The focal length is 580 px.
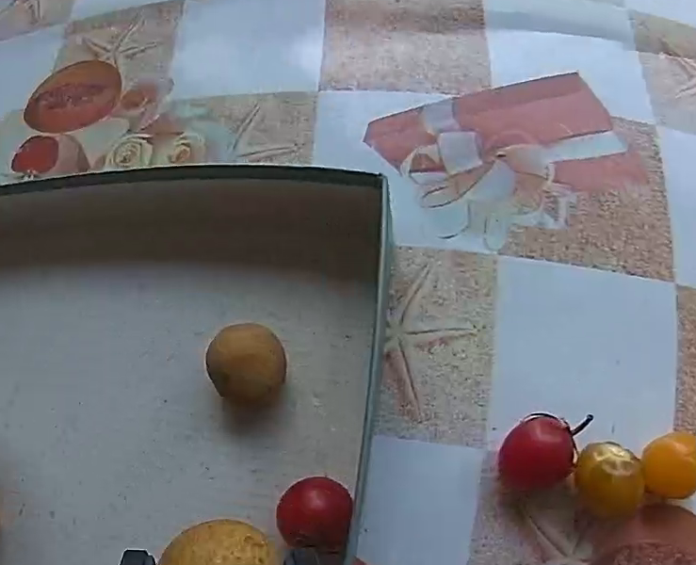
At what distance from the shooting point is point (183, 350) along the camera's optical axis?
0.191 m

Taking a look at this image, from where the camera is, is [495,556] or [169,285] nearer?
[495,556]

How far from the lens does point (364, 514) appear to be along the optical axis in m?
0.171

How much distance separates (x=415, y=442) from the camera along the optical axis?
0.578 ft

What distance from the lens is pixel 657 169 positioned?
19.6 cm

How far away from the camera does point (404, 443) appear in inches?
6.95

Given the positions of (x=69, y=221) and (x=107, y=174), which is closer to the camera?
(x=107, y=174)

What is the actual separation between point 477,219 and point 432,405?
6.5cm

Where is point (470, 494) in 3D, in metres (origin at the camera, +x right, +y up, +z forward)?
(0.040, -0.063, 0.169)

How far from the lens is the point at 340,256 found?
196 millimetres

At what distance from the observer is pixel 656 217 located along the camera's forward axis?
190 millimetres

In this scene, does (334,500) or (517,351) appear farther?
(517,351)

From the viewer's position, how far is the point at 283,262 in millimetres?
197

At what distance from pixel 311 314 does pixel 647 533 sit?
0.133 meters

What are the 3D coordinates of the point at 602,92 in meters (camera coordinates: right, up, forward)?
(0.103, 0.079, 0.207)

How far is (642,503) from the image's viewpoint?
162mm

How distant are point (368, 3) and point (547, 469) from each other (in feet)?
0.637

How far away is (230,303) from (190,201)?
0.038 metres

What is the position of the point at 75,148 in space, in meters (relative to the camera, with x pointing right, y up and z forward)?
(-0.114, 0.064, 0.231)

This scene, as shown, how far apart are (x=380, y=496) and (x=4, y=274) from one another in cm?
17.6

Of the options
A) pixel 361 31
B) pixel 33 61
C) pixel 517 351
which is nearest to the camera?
pixel 517 351

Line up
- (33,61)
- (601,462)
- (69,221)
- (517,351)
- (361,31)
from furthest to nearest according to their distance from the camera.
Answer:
(33,61) > (361,31) > (69,221) > (517,351) > (601,462)

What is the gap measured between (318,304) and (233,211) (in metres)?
0.042
